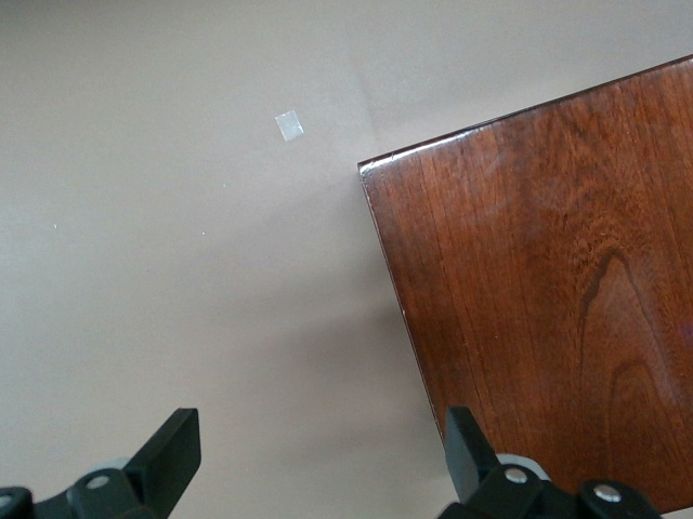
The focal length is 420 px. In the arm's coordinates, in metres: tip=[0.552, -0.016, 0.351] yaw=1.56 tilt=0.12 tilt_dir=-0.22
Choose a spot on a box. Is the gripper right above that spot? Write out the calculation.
Box: pixel (540, 281)
Going straight down, the gripper lands at: (348, 255)
Gap right in the image: about 0.145 m
Gap up in the image: about 0.018 m, after correcting for the viewing angle (in raw pixels, the point is below the landing spot)
Image right, in the arm's axes = (cos(yaw), sin(yaw)) = (cos(1.56), sin(1.56)) = (0.011, 1.000)
Image up, in the arm's axes = (-sin(yaw), cos(yaw)) = (-1.000, 0.011)
Move = gap right * image right + gap up * image up = 0.145 * (0.011, 1.000) + 0.018 * (-1.000, 0.011) = (-0.016, 0.145) m
Goal = tip + move = (0.552, -0.016) + (-0.016, 0.145) = (0.536, 0.129) m
Distance to move = sqrt((-0.016)^2 + 0.145^2) = 0.146 m
Lined up (within 0.02 m)? 0.146 >= 0.02, so no
